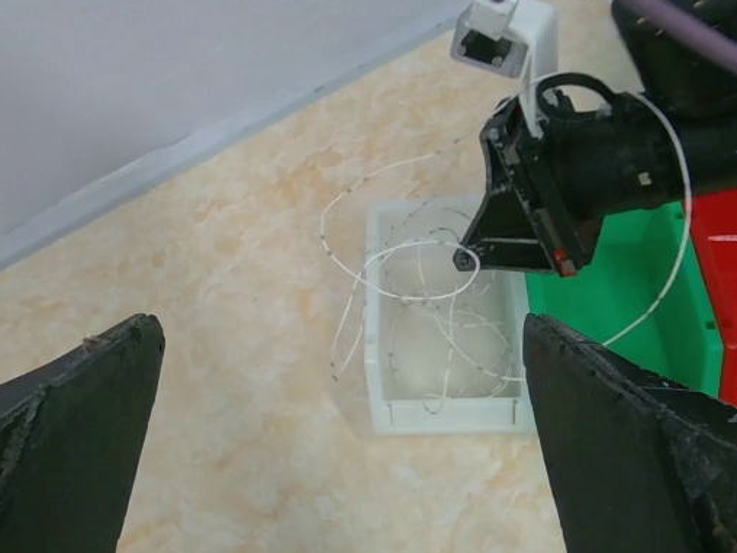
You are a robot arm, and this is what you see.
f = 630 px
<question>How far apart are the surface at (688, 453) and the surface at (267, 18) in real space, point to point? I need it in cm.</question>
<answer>62.7 cm</answer>
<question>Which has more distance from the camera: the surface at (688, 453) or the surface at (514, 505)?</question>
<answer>The surface at (514, 505)</answer>
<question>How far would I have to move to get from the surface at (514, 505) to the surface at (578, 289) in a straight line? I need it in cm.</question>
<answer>18.5 cm</answer>
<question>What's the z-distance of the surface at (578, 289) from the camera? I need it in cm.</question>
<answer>54.0 cm</answer>
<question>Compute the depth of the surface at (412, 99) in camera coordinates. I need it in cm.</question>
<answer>67.2 cm</answer>
